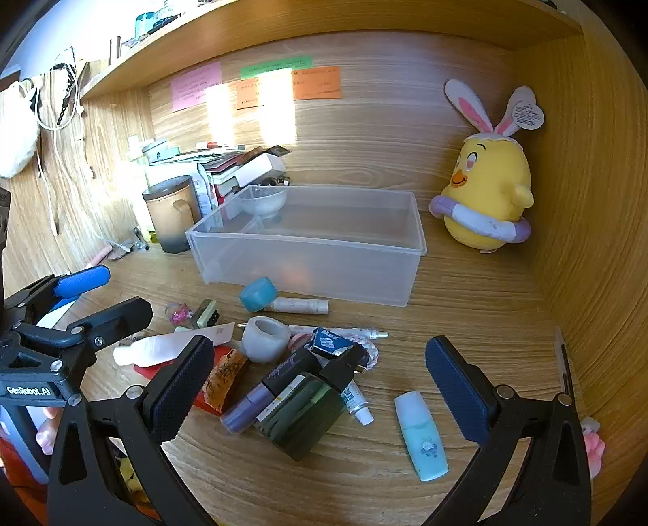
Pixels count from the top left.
What is the depth value of the yellow plush chick at (490, 194) (m)?
=> 0.251 metres
Which is at less depth: the teal tape roll at (258, 294) or the light blue tube at (421, 436)?
=> the light blue tube
Please report the distance between the lens and the white tube at (161, 345). Give it in m.
=> 0.197 metres
Find the distance between the brown lidded mug at (172, 211) and the camera. Give it in m.
=> 0.327 metres
Along the viewing direction, how far away is the dark green bottle at (301, 416) (m)?
=> 0.132 metres
